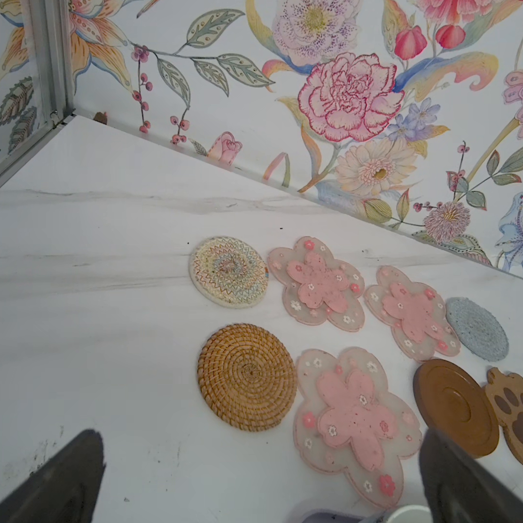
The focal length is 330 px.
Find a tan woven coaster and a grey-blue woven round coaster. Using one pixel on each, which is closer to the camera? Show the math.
Tan woven coaster: at (245, 361), depth ≈ 35.1 cm
Grey-blue woven round coaster: at (481, 335), depth ≈ 50.7 cm
Depths: 35.1 < 50.7
Closer to the camera: tan woven coaster
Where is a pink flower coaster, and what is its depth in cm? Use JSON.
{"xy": [355, 432], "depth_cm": 34.4}
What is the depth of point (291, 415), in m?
0.336
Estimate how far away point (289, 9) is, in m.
0.451
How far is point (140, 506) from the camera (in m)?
0.249
